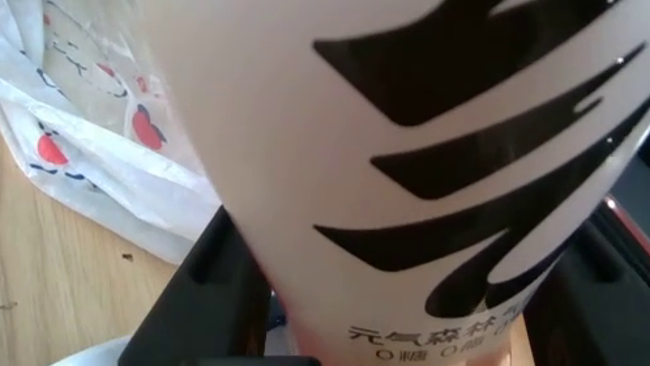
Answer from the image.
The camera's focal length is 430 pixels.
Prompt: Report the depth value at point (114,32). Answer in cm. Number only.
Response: 35.2

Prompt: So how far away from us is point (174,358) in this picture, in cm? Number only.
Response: 6.8

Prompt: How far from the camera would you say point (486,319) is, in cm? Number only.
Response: 7.6

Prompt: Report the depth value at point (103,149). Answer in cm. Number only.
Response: 19.1

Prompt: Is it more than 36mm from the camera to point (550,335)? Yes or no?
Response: Yes

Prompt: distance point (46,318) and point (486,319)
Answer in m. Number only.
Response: 0.159

